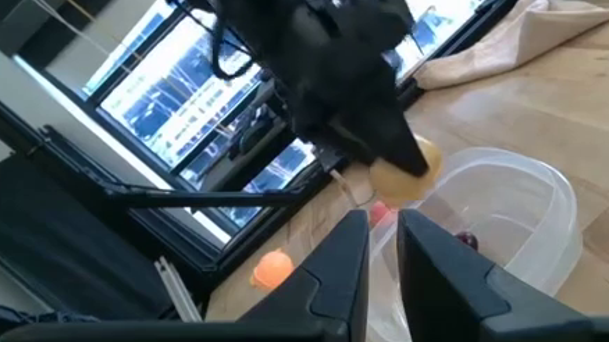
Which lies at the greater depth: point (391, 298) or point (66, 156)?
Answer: point (66, 156)
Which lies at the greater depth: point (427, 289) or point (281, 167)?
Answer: point (281, 167)
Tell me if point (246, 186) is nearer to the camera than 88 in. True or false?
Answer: True
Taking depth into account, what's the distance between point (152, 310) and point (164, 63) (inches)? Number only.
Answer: 66.4
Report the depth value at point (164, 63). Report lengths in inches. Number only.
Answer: 128.4
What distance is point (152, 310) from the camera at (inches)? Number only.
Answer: 104.2
